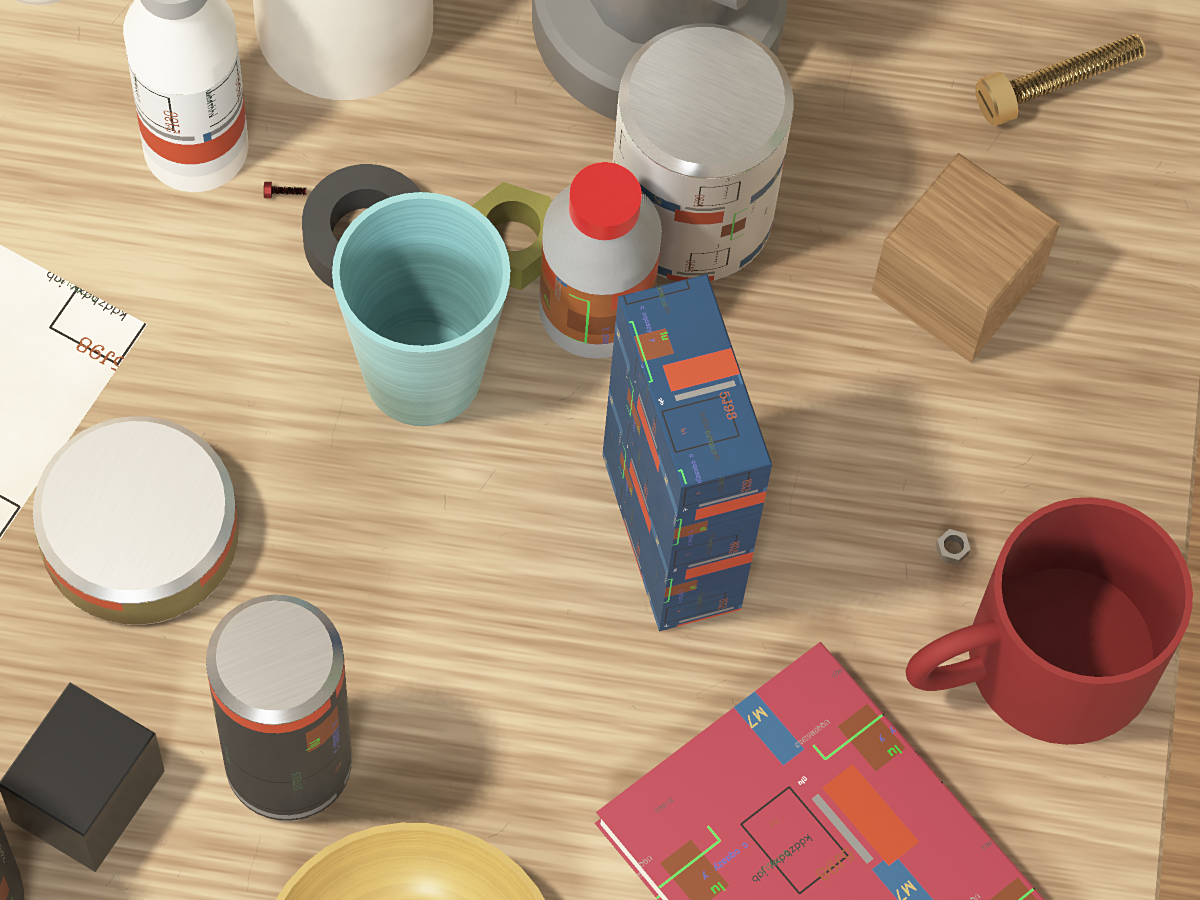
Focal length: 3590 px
(1) How far is the bolt located at [281, 190] from where the picture was taken?
Solution: around 1.60m
(2) What's the distance from my viewpoint to the mug located at [1074, 616]?
Solution: around 1.54m
(3) Estimate, in the real 3D scene, the distance from the mug located at [1074, 616] to the cube located at [964, 257].
Solution: around 0.16m
(4) need distance the bolt located at [281, 190] to the nut located at [953, 537]
Solution: around 0.34m
(5) Say the depth of the cube located at [964, 257].
Solution: around 1.55m
(6) Depth to the nut located at [953, 537], please.
Solution: around 1.55m
(7) distance camera pixel [571, 689]
Solution: around 1.52m
